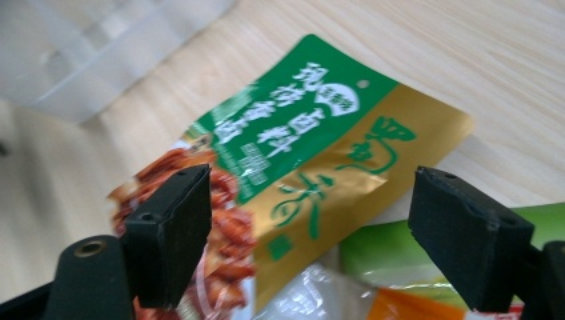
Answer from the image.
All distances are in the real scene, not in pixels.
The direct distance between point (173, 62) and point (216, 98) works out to 7.1 cm.
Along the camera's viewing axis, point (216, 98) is 26.0 cm out.
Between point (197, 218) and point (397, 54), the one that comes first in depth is point (197, 218).
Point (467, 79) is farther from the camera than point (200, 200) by 12.9 cm.
